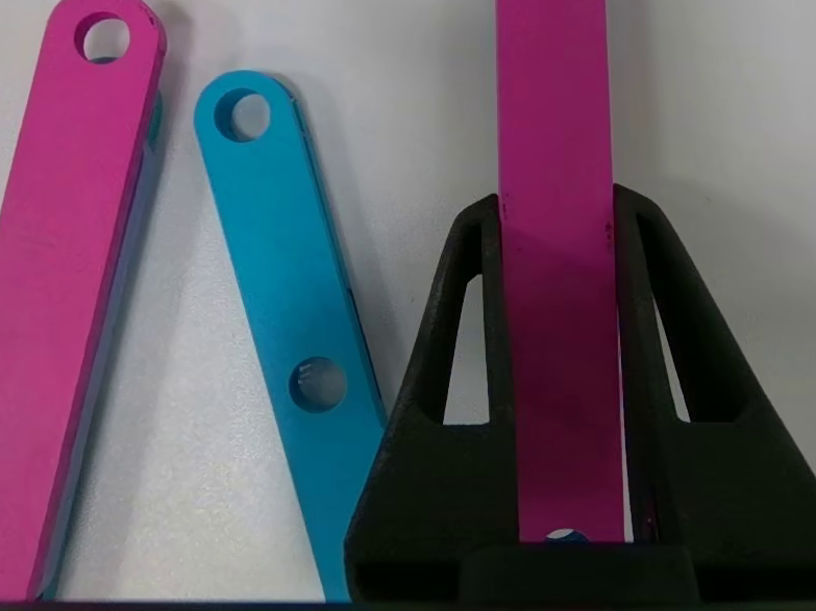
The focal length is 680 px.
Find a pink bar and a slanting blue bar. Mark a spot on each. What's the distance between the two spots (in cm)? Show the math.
Pink bar: pixel (34, 308), depth ≈ 11.4 cm
Slanting blue bar: pixel (289, 320), depth ≈ 12.1 cm
Difference across the image ≈ 4.1 cm
Depth difference = 12.1 − 11.4 = 0.7 cm
Total distance = √(difference across the image² + depth difference²) = √(4.1² + 0.7²) = 4.2 cm
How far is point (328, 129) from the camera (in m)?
0.132
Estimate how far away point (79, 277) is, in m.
0.115
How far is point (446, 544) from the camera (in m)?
0.071
